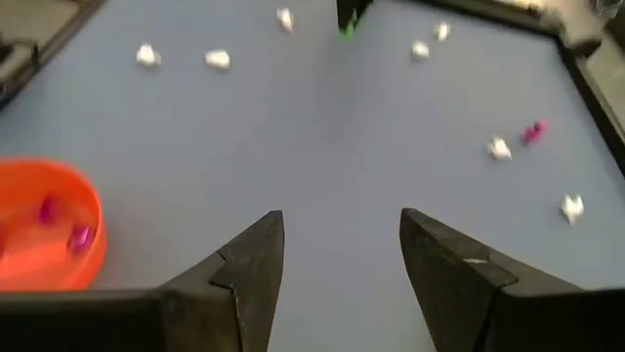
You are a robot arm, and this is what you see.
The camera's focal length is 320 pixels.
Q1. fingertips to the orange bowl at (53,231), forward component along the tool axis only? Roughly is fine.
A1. ~12 centimeters

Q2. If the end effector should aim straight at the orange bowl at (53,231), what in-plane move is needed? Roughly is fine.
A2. left: 21 centimeters / down: 7 centimeters

